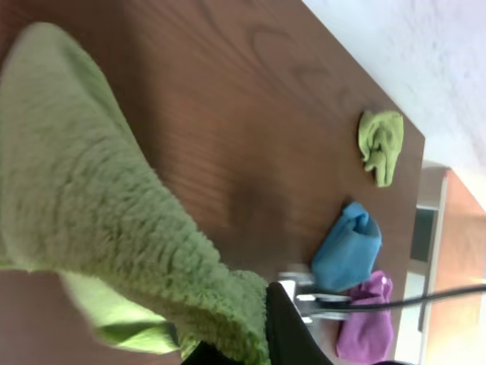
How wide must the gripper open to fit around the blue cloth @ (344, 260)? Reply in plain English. 0.090 m or so.
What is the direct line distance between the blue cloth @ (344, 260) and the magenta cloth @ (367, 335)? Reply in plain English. 0.211 m
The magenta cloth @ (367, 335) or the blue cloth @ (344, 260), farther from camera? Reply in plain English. The magenta cloth lies farther out.
